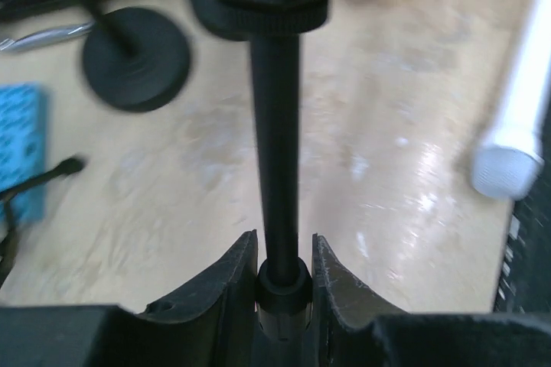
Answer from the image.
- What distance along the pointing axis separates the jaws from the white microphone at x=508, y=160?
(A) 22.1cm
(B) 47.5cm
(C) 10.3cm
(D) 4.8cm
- (C)
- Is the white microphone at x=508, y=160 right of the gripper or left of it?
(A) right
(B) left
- (A)
